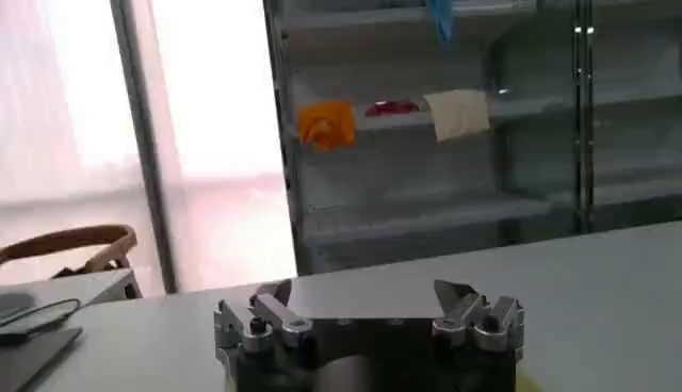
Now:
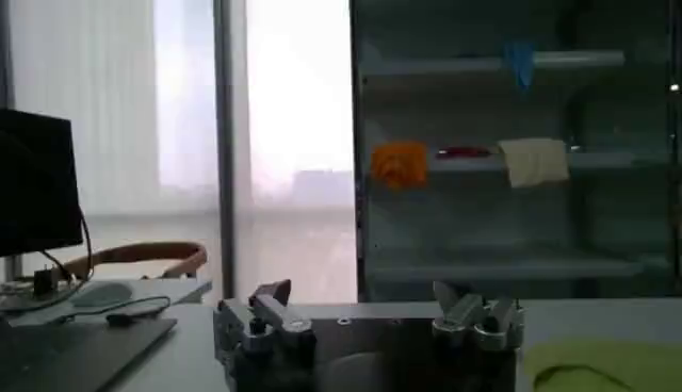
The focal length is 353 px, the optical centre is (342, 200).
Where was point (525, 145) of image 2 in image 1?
[449, 97]
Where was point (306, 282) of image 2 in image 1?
[248, 251]
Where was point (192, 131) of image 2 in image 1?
[97, 101]
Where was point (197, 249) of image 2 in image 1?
[125, 231]
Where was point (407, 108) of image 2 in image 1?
[333, 63]
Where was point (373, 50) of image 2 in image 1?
[292, 0]
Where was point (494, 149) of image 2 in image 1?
[421, 103]
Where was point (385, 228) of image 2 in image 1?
[321, 189]
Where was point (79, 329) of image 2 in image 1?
out of view
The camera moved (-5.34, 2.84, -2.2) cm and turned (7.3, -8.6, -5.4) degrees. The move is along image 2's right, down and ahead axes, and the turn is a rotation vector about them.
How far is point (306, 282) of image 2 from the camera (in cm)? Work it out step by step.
In image 1: (248, 251)
Lens distortion: small
Without the rotation = (248, 251) rotated by (-7.3, 8.6, 5.4) degrees = (295, 289)
Parallax in x = 295 − 306 = -11 px
Pixels from centre = 295 − 342 = -47 px
Depth = (focal length × move right − pixels from centre × move ahead) ÷ parallax = (353 × (-5.34) − (-47) × (-2.2)) ÷ (-11) = (-1885.02 − 103.4) ÷ (-11) = -1988.42 ÷ (-11) = 180.8 cm
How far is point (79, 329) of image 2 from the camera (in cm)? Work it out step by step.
In image 1: out of view, so can't triangulate
Depth by eye ≈ 51.1 cm
